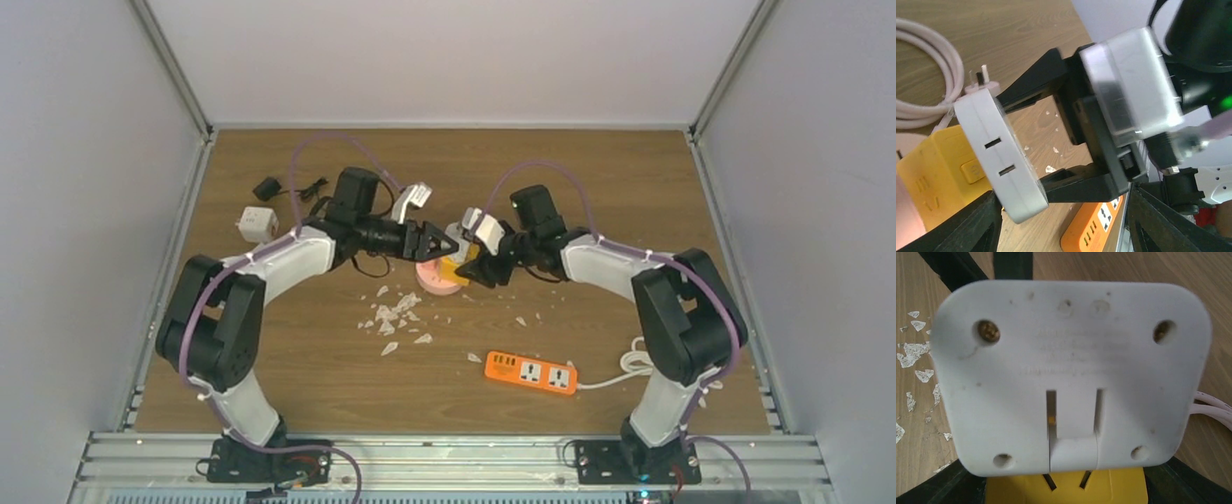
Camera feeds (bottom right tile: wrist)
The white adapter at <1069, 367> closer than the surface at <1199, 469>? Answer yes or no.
Yes.
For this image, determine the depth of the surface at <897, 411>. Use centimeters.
17.6 cm.
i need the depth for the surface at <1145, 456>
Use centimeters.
6.4 cm.
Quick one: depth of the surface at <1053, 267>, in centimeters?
24.6 cm.
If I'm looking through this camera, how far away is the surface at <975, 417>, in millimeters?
57 mm.
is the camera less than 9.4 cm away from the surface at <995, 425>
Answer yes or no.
Yes.
